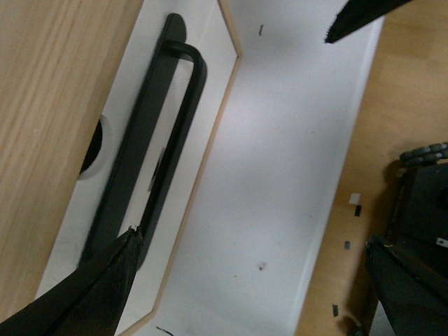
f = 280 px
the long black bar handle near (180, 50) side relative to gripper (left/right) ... left
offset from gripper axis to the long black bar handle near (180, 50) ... 38 mm to the left; 46 mm up
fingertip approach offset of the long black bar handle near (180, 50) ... 127 mm
